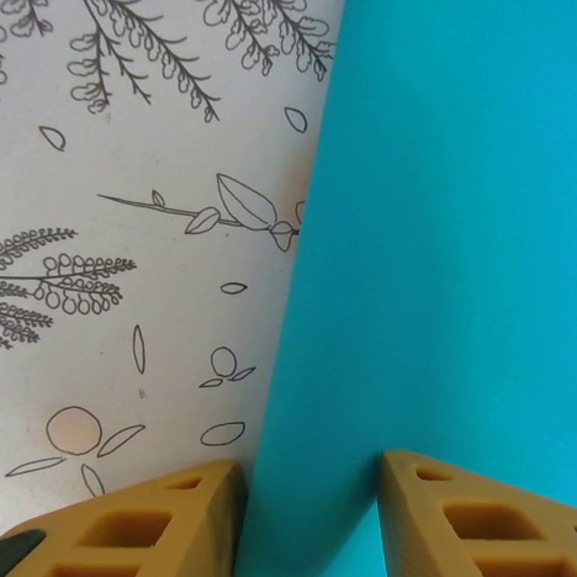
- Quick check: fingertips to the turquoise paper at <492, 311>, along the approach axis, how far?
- 1.3 centimeters.
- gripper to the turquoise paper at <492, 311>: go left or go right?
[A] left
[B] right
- [B]
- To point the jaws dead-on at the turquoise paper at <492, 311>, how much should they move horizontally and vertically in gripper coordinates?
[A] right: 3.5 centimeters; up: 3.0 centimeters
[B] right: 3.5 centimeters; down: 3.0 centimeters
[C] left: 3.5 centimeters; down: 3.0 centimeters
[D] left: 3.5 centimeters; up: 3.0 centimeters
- [A]
